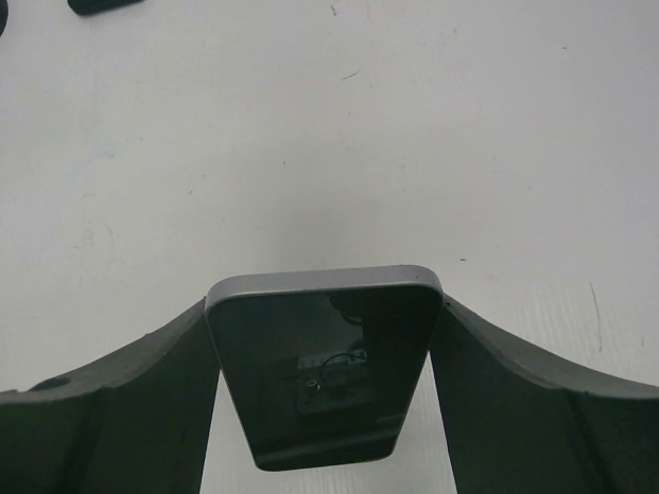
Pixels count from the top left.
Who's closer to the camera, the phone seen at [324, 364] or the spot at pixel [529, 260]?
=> phone seen at [324, 364]
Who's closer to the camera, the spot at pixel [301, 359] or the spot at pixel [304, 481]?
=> spot at pixel [301, 359]
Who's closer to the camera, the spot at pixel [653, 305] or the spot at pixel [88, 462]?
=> spot at pixel [88, 462]
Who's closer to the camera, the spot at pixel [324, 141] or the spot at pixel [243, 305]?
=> spot at pixel [243, 305]
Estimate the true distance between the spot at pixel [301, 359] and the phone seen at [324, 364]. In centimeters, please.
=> 0.8
